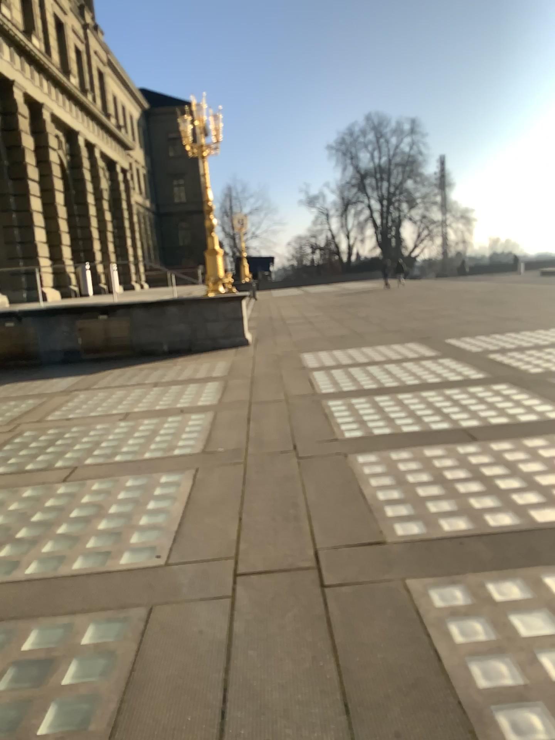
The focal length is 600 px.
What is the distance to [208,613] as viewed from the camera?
9.18ft

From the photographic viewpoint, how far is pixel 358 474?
4453mm

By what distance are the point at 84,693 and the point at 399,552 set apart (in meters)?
1.68

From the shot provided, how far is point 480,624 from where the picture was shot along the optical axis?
2.52 metres

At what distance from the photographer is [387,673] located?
2289 millimetres

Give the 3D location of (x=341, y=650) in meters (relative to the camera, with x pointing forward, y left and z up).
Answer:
(2.45, -0.26, -1.17)

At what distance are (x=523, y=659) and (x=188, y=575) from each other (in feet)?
5.43

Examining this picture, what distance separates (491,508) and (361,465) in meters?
1.19

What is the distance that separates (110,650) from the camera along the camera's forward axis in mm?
2586

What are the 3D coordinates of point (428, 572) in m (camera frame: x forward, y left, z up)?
(2.99, -0.75, -1.04)

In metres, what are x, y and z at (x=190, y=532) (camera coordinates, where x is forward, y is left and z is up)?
(3.74, 0.53, -1.05)

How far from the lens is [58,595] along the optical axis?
305cm

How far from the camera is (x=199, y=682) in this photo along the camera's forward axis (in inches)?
92.2

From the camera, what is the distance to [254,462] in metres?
4.95

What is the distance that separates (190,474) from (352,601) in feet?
7.51

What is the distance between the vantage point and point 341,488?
422cm
